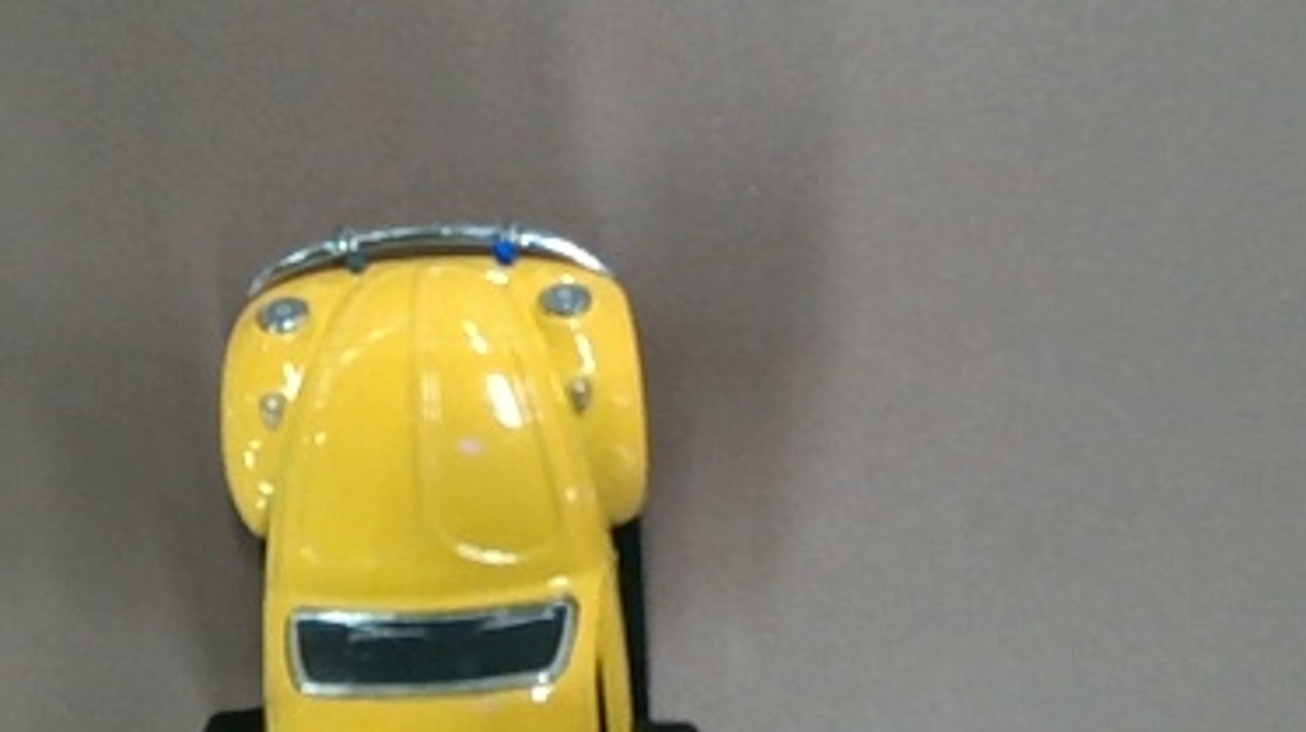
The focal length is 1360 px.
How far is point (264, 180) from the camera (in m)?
0.16
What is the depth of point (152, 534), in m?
0.16
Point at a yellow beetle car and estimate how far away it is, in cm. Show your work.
Position in the image: (428, 383)
Edge pixels: (262, 684), (626, 681)
Size in pixels = √((626 - 262)² + (684 - 681)²) = 364 px
True size ≈ 3.7 cm
Depth = focal length · true size / size in pixels = 1360 · 3.7 / 364 = 13.8 cm
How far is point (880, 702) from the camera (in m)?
0.17
